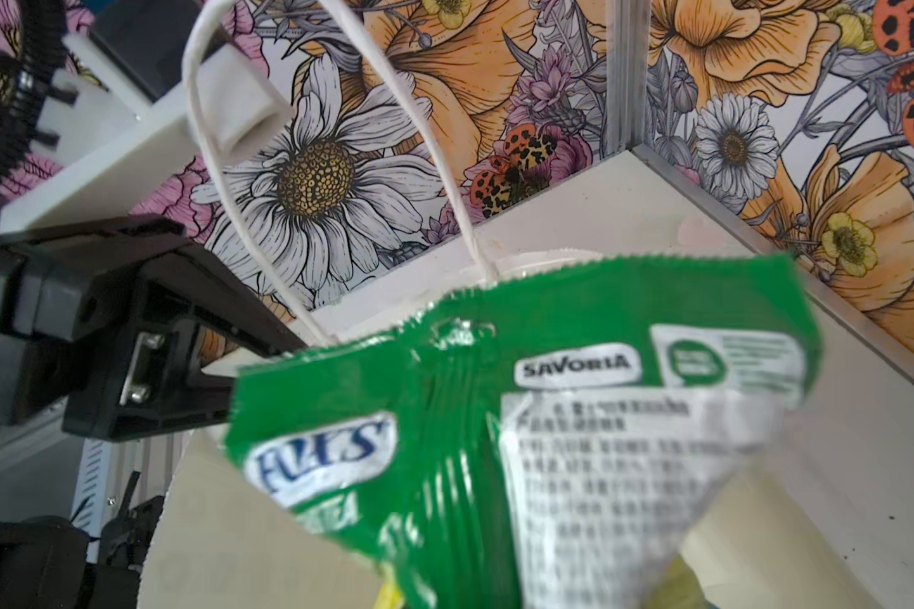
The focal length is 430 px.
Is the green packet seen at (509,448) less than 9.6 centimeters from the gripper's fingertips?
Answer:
Yes
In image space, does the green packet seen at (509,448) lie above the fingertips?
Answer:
Yes
